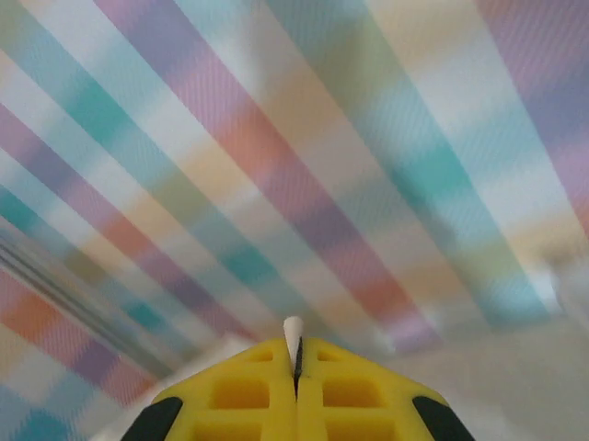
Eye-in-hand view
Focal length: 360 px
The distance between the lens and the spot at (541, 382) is 48.6 centimeters.
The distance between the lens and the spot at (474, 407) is 51.8 centimeters.
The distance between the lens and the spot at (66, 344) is 81.5 centimeters.
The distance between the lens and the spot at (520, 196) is 47.2 centimeters.
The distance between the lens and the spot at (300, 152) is 50.7 centimeters.
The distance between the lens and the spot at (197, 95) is 48.9 centimeters.
